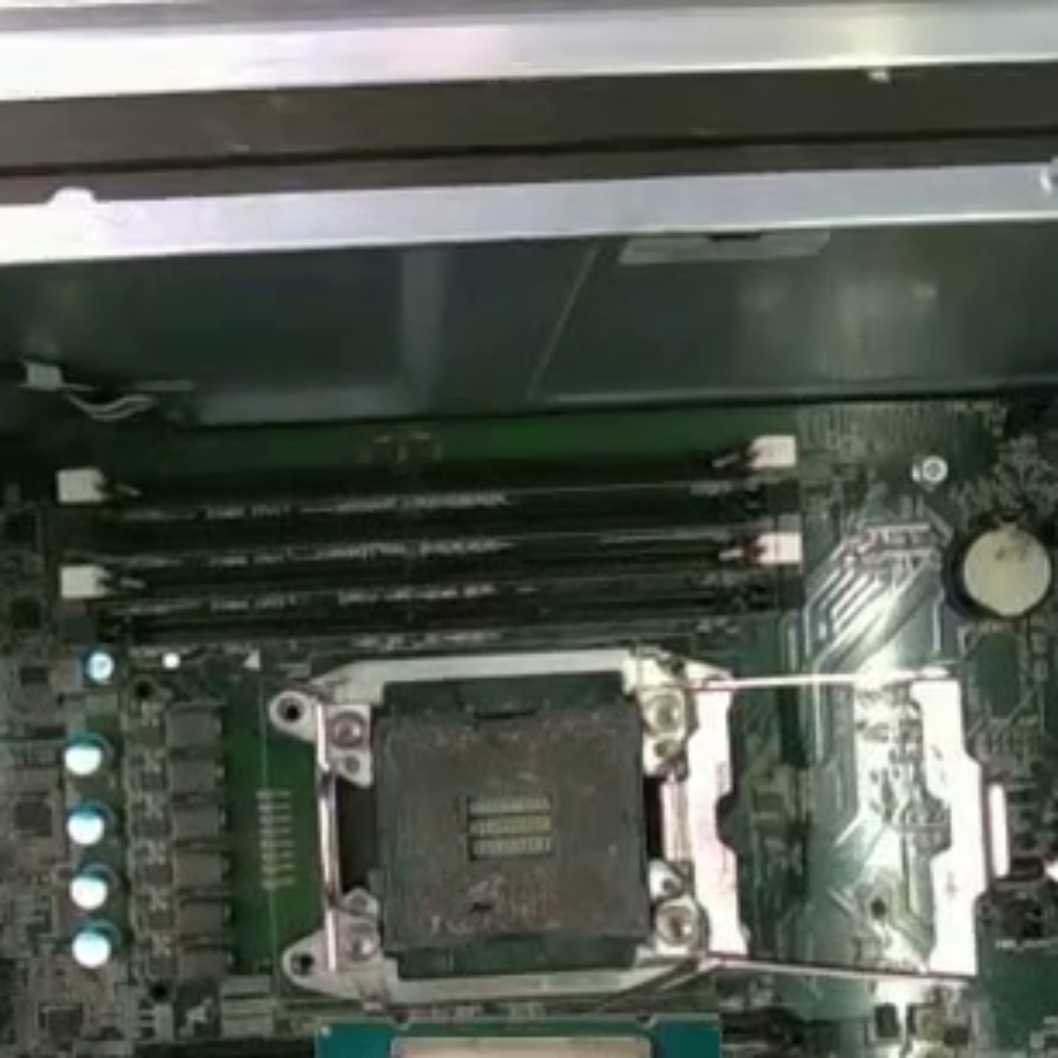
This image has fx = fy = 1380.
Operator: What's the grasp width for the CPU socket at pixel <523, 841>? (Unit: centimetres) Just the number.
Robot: 9
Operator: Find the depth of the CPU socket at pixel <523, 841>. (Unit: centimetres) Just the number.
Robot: 30
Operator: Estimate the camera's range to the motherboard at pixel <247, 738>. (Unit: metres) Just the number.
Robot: 0.30
